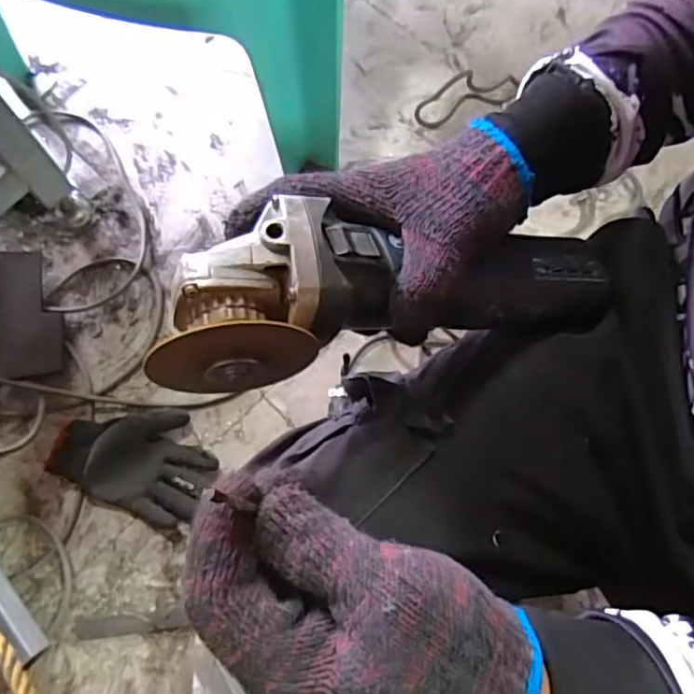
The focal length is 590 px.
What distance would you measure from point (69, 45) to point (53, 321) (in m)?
0.504

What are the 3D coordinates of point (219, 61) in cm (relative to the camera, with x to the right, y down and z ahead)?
(-20.9, -46.4, 98.1)

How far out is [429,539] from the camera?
0.323m

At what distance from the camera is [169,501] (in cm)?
74.7

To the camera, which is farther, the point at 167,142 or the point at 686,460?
the point at 167,142

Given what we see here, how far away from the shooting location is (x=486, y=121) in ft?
1.102

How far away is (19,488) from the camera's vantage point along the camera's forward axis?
0.767m

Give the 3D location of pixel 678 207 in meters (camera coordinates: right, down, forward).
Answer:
(0.224, -0.093, 0.405)

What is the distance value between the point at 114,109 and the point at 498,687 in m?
1.010

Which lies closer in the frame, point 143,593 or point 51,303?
point 143,593

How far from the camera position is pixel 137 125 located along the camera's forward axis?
960 millimetres

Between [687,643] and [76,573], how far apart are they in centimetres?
71.0

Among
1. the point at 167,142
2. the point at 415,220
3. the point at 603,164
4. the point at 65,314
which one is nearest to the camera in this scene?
the point at 415,220

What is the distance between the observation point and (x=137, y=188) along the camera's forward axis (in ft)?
3.002

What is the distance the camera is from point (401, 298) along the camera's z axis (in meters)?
0.312

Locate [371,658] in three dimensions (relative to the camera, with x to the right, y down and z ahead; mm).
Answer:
(8, 106, 194)

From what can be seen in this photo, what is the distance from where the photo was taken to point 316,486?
328mm

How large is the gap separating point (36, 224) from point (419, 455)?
2.622 feet

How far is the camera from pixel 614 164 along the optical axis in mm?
365

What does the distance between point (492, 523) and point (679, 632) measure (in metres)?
0.102

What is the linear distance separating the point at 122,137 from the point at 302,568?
3.000ft

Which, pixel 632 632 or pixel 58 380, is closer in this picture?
pixel 632 632

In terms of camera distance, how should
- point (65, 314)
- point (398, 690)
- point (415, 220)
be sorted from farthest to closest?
point (65, 314) > point (415, 220) > point (398, 690)
